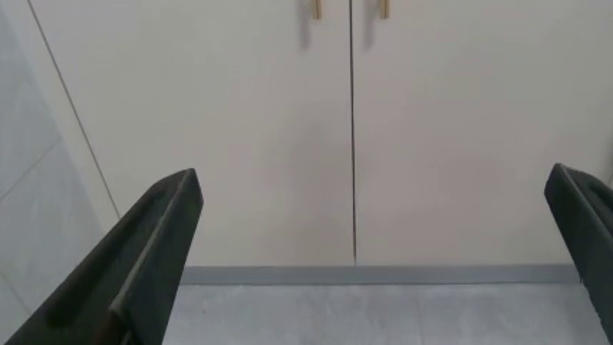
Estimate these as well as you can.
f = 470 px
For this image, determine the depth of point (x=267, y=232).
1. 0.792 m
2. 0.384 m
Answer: 1
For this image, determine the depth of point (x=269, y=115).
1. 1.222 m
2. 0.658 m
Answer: 2
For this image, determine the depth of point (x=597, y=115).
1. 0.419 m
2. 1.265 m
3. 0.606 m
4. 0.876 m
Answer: 3
